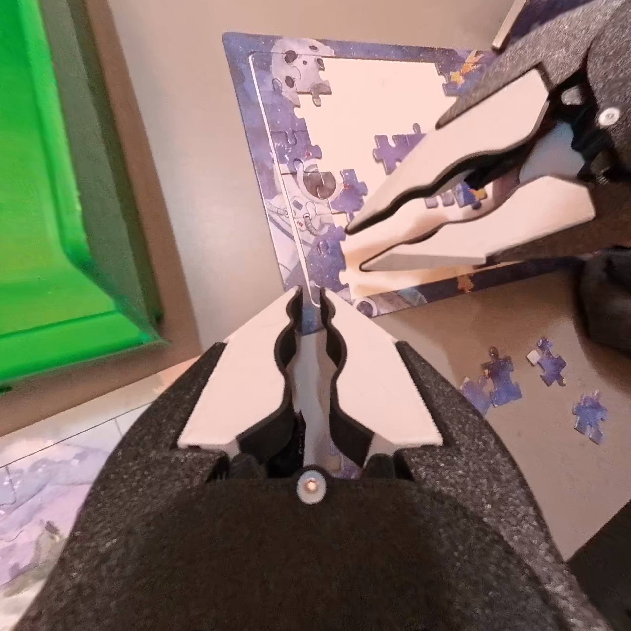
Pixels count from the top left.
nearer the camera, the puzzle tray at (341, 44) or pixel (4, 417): pixel (4, 417)
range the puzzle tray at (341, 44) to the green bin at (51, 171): 25 cm
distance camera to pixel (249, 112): 18 cm
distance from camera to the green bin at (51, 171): 6 cm
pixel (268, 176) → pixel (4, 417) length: 19 cm
